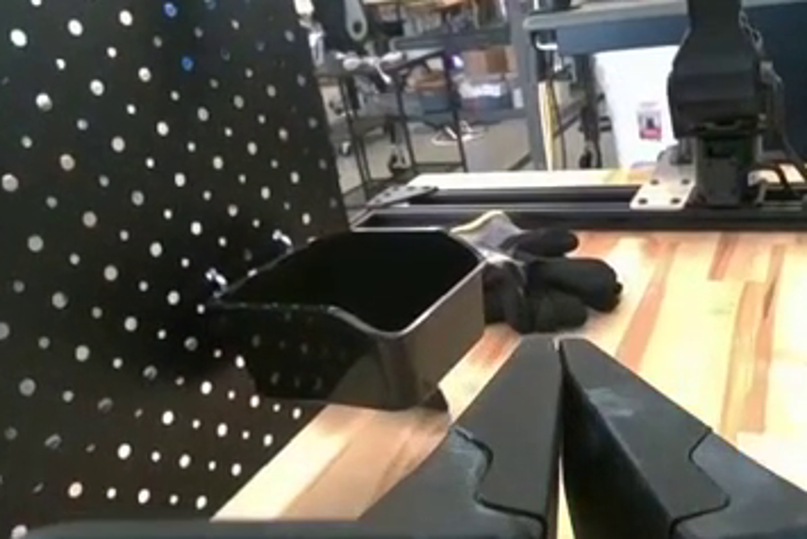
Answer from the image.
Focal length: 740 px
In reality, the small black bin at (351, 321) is 129mm wide.
